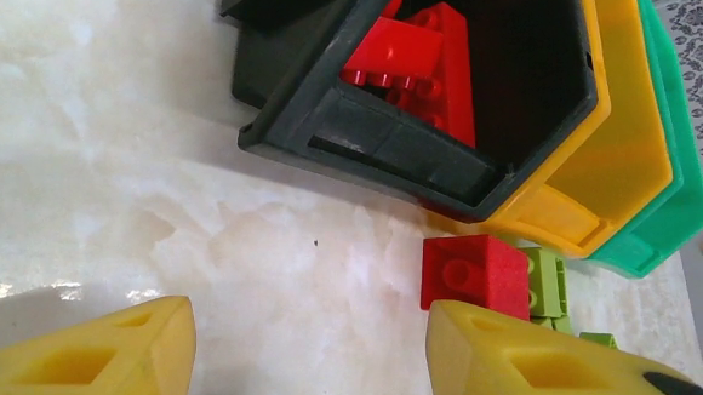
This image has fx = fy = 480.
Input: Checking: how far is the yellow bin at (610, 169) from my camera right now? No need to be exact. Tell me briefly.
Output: Approximately 27 cm.
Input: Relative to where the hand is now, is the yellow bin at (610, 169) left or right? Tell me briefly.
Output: My answer: right.
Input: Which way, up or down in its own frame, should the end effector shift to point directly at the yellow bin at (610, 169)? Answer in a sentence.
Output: It's down in the gripper's frame.
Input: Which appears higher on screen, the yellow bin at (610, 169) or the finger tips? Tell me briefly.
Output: The yellow bin at (610, 169) is higher in the image.
